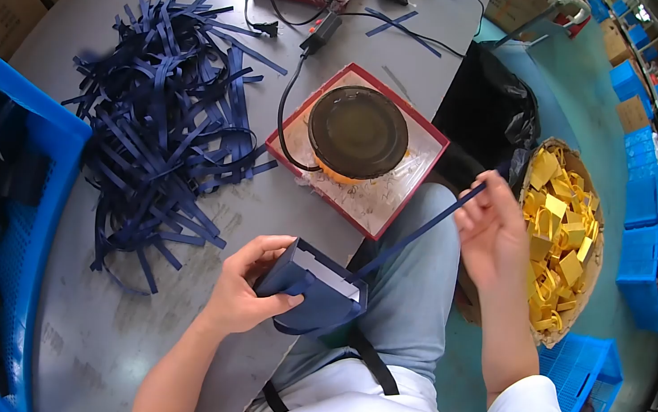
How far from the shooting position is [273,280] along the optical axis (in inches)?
9.81

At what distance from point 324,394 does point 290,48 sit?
53.2 cm

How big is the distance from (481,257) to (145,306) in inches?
16.51

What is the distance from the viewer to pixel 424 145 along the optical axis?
39.2cm

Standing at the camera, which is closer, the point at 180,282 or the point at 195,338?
the point at 195,338

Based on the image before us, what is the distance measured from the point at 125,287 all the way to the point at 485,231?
1.516 feet

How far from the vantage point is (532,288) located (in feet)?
2.346

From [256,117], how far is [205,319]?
0.272 metres

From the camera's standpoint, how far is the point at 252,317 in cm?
23.7

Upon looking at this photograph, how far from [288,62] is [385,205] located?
267 millimetres

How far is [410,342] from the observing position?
42.3 cm

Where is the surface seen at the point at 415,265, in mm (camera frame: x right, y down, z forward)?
(148, 99, 449)

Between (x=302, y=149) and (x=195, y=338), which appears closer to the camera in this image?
(x=195, y=338)

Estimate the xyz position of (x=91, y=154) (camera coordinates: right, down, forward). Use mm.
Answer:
(-365, -91, 305)

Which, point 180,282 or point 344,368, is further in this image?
point 344,368

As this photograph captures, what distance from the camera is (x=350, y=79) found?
0.399 m

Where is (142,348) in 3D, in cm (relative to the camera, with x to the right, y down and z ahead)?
(-26.8, 20.0, 29.2)

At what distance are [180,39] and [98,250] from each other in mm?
386

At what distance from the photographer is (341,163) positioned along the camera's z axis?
296 mm

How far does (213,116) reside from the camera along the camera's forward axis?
358mm

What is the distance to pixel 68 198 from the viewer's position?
0.303 meters
